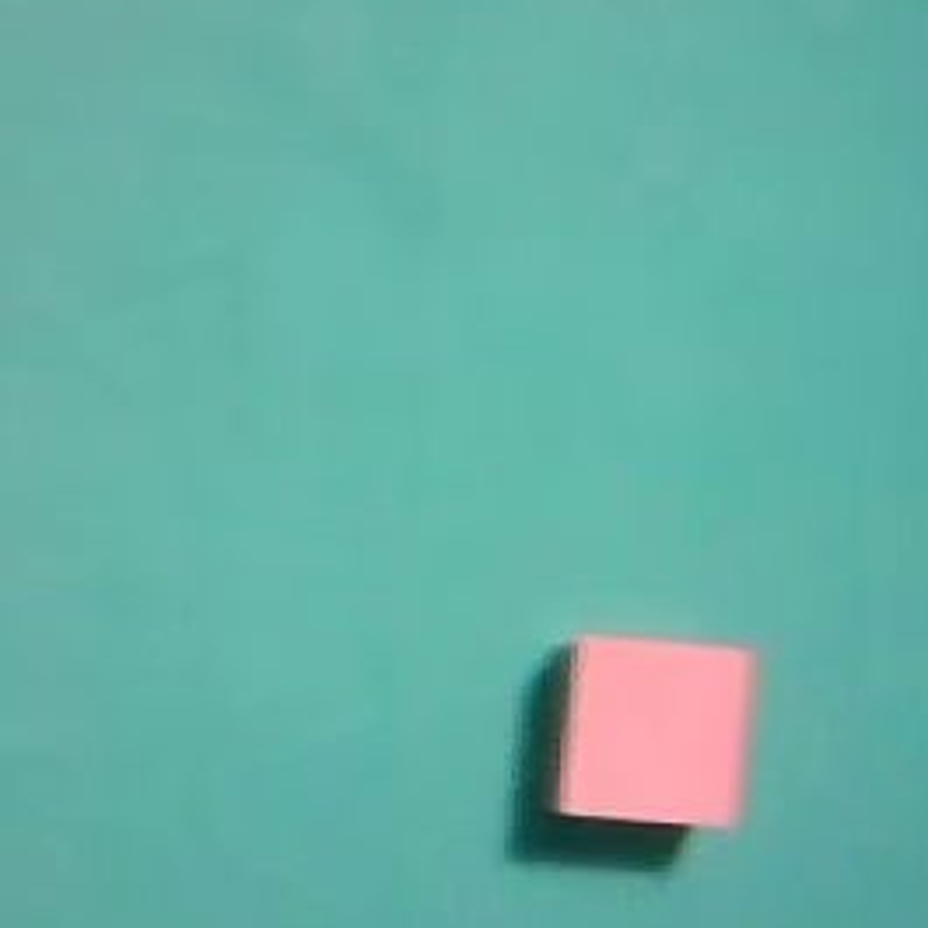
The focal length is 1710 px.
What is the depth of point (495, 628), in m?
0.316
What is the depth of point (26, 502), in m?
0.309
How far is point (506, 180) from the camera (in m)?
0.337
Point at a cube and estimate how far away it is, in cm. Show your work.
Location: (656, 737)
Edges: (565, 724), (746, 740)
Apparent size = sqrt((746 - 565)^2 + (740 - 724)^2) = 182 px
Real size: about 3.1 cm
Depth = focal length * real size / apparent size = 1710 * 3.1 / 182 = 29.1 cm
